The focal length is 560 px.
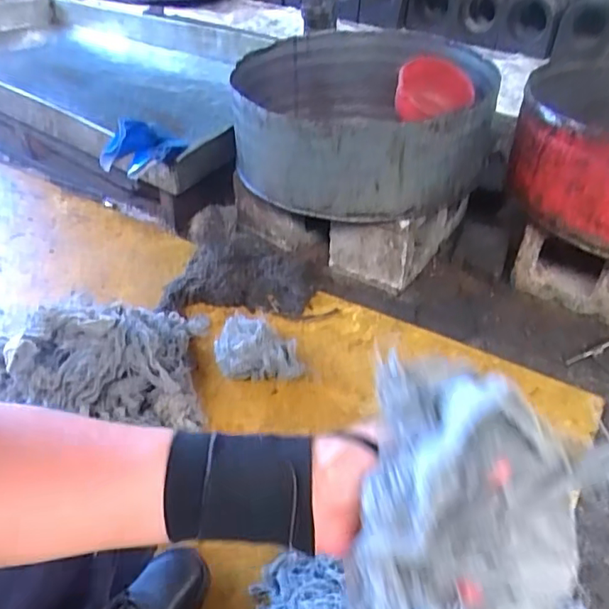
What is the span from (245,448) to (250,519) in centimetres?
4.1

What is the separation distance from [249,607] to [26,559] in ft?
1.653

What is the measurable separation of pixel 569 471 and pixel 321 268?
0.994m

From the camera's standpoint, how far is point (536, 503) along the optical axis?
30.4 cm

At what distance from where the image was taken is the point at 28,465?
0.297 m

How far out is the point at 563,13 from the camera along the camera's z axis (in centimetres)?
223.6

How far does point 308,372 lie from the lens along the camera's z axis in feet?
3.454

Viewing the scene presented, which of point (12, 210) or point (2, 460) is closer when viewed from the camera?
point (2, 460)

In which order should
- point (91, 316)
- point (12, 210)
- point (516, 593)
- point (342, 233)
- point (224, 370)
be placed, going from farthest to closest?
point (12, 210)
point (342, 233)
point (224, 370)
point (91, 316)
point (516, 593)

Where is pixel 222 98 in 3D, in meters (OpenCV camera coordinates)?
(-0.241, -0.606, 1.649)

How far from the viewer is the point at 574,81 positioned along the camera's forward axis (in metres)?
1.221

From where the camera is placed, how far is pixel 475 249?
1263 millimetres

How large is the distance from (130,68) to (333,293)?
139.7 centimetres

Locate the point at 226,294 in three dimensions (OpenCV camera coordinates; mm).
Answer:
(-161, -21, 1150)

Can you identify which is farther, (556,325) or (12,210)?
(12,210)

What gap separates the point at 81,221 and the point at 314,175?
0.694m

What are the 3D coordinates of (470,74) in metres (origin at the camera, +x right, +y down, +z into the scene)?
(0.374, -0.519, 1.267)

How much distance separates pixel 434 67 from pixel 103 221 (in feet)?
2.923

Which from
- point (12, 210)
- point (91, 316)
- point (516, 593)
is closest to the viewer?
point (516, 593)

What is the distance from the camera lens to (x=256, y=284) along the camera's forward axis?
1184 mm

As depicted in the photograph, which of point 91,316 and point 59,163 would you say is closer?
point 91,316

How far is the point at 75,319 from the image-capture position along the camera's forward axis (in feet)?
2.913

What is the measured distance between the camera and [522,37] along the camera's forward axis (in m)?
2.381
